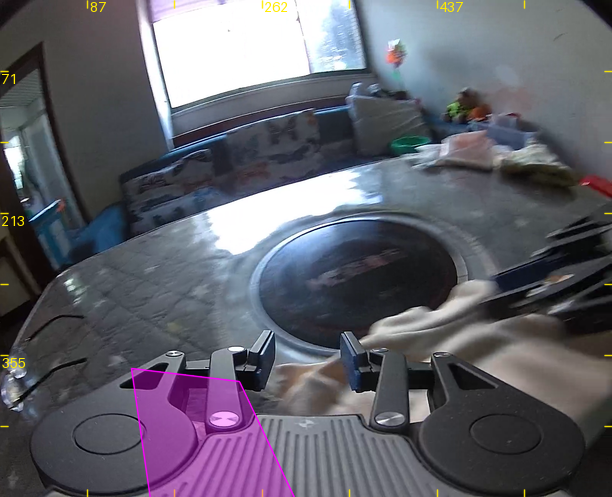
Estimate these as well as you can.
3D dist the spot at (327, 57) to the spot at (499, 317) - 2.938 m
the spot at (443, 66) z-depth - 1.562 m
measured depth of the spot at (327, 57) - 2.219 m
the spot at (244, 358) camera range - 0.110 m
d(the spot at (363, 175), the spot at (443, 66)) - 1.925 m
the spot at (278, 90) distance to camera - 2.152 m
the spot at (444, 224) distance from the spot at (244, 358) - 0.322 m
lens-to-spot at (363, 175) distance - 0.541 m
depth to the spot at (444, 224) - 0.340 m
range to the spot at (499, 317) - 0.192 m
